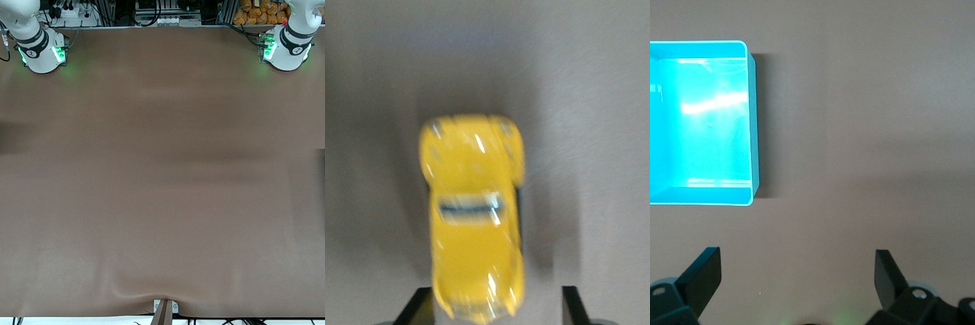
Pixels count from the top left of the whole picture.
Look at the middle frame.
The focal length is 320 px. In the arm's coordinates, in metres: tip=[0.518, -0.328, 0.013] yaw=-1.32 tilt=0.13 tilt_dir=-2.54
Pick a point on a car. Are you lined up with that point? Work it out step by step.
Car: pixel (474, 246)
Going straight down, the gripper lands at: (498, 298)
Error right in the picture ≈ -0.009 m
Error up in the picture ≈ 0.039 m
Picture right, in the arm's axes = (cos(yaw), sin(yaw)) = (cos(-1.32), sin(-1.32)) = (0.248, -0.969)
Picture up, in the arm's axes = (-sin(yaw), cos(yaw)) = (0.969, 0.248)
Move = error right × picture right + error up × picture up = -0.009 × (0.248, -0.969) + 0.039 × (0.969, 0.248) = (0.036, 0.018) m
Goal = tip + move = (0.518, -0.328) + (0.036, 0.018) = (0.554, -0.310) m
Distance to move = √(0.036² + 0.018²) = 0.040 m
Lined up (within 0.02 m)? 0.040 ≥ 0.02, so no
